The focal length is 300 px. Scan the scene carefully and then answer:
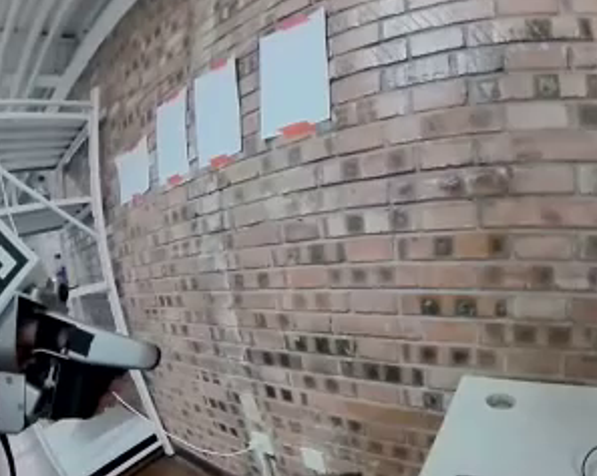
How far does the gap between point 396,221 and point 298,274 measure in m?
0.303

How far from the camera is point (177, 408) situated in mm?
1399

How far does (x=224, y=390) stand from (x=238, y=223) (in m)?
0.636

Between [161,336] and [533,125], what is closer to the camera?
[533,125]

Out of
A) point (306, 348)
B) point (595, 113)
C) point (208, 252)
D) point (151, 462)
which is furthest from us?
point (151, 462)

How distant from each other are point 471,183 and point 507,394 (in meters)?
0.425

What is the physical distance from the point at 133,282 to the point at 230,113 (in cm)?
94.7

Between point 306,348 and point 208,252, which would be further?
point 208,252

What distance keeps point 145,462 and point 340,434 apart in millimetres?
1418

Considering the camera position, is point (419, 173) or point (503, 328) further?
point (419, 173)

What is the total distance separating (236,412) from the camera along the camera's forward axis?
107.8cm

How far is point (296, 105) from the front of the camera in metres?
0.786

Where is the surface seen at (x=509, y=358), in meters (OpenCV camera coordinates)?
(0.417, 0.230, 0.470)

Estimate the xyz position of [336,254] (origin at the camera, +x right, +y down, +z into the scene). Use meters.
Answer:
(0.089, 0.037, 0.731)

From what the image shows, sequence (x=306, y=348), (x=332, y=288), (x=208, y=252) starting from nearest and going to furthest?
(x=332, y=288) → (x=306, y=348) → (x=208, y=252)

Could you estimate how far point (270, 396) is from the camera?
0.937 metres

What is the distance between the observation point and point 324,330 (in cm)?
77.0

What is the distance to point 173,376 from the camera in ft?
4.427

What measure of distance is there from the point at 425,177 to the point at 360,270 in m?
0.250

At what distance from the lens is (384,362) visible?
2.164ft

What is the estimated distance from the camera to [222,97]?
965mm

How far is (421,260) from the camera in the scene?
59.6 centimetres

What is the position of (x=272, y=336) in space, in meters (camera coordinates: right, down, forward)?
(-0.087, 0.285, 0.896)
